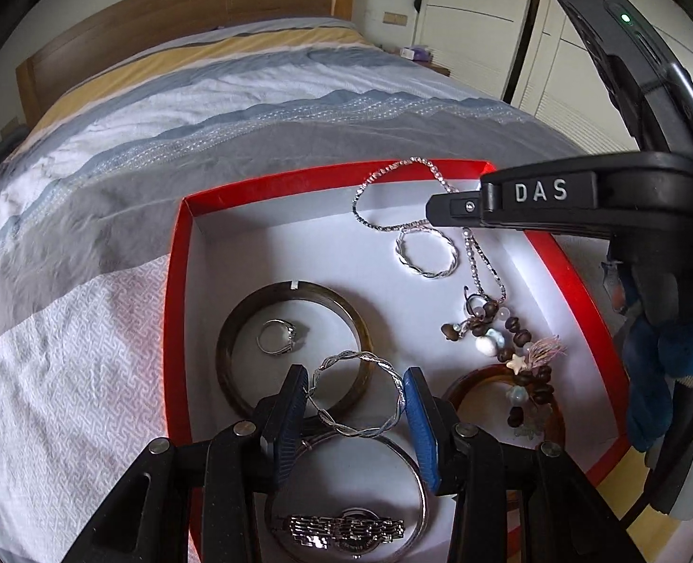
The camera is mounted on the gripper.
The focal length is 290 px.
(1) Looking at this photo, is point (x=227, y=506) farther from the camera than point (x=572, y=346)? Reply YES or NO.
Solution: NO
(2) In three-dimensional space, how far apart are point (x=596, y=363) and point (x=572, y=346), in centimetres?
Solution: 2.1
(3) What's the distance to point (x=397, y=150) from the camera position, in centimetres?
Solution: 25.6
